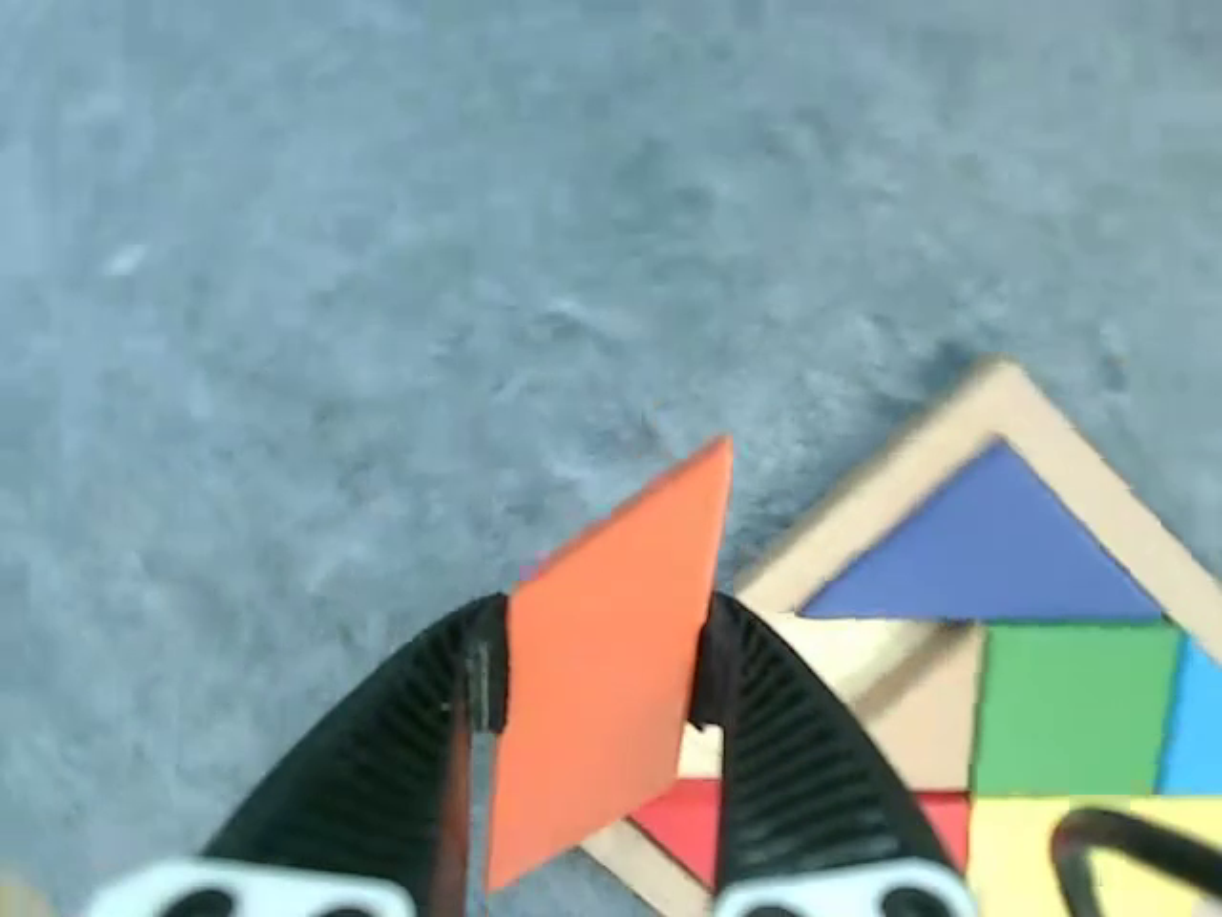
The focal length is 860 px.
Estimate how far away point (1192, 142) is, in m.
0.145
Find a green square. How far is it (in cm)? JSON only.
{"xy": [1074, 698], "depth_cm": 16.0}
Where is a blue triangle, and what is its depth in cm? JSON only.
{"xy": [993, 545], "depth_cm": 15.4}
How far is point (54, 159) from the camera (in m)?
0.152
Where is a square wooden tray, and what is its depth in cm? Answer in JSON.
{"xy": [898, 480], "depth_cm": 15.3}
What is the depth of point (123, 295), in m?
0.157
